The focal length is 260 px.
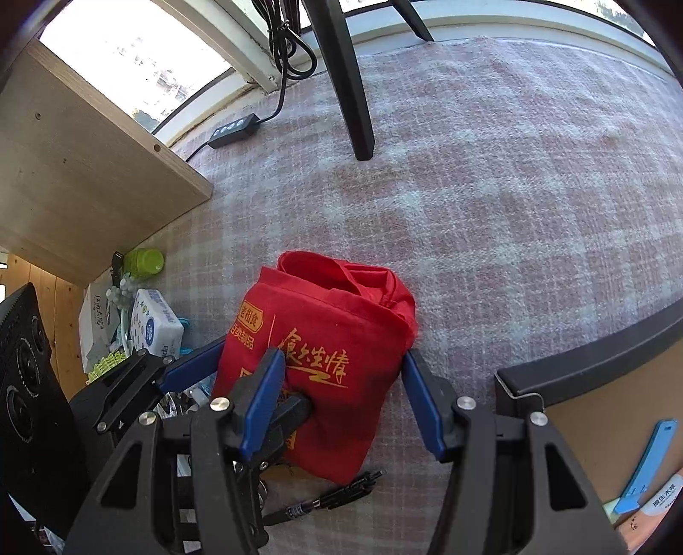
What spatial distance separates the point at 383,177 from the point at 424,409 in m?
0.132

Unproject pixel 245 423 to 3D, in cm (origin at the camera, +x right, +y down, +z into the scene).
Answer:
(-3.0, 4.3, 6.9)

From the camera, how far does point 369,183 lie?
0.157 m

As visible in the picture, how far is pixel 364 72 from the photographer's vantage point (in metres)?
0.169

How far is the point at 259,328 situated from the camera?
12.7 centimetres

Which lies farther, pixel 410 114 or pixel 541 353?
pixel 410 114

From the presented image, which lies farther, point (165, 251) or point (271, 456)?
point (165, 251)

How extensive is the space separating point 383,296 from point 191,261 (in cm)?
18.8

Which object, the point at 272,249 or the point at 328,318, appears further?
the point at 272,249

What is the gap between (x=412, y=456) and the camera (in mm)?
127

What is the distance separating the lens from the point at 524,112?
120 millimetres

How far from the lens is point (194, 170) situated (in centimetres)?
19.5

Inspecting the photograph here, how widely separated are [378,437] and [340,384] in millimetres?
60

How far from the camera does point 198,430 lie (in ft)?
0.198

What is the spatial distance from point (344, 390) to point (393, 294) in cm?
5.0

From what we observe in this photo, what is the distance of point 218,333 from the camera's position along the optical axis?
0.631 feet

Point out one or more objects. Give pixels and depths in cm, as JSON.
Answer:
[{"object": "tripod leg", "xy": [350, 86], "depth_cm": 11.7}, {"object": "red bag", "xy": [325, 363], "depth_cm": 11.1}, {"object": "plaid tablecloth", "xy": [491, 214], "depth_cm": 12.7}]

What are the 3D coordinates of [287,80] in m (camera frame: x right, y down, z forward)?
(-0.056, -0.208, 0.206)
